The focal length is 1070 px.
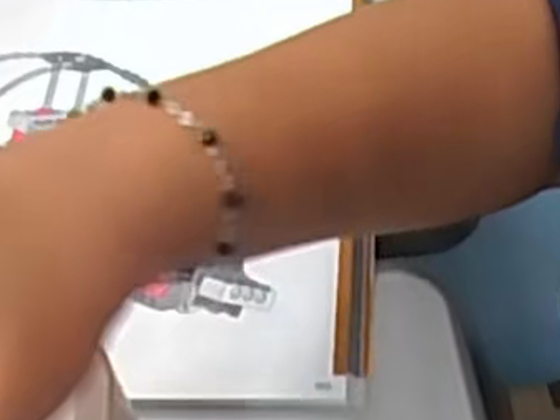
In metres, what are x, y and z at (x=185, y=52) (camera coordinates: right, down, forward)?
(-0.042, -0.070, 0.479)

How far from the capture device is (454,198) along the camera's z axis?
32.9cm

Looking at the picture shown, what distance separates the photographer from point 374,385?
1.140 ft

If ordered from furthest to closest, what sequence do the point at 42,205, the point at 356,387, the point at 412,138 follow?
the point at 356,387 → the point at 412,138 → the point at 42,205

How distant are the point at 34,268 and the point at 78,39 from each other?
292 mm

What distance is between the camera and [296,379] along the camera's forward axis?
34.8 cm

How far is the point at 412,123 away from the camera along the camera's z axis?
29.1cm

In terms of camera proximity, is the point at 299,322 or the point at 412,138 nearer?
the point at 412,138

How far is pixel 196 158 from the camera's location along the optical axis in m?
0.239

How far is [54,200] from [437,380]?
0.584 feet

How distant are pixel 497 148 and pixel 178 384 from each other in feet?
0.414

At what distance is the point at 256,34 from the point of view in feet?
1.550

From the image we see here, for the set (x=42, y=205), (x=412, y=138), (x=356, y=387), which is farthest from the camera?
(x=356, y=387)

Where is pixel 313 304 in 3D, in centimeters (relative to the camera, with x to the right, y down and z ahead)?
(1.2, 3.2, 36.7)

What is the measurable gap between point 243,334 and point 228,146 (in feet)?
0.430

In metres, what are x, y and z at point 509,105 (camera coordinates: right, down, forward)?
(0.069, -0.031, 0.316)

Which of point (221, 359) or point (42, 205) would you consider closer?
point (42, 205)

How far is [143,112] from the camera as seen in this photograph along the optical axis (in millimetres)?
244

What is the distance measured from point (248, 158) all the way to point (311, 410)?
0.128 metres

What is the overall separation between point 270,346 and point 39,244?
0.167 m

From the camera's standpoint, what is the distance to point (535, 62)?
322 mm

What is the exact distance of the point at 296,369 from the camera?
35.0 centimetres
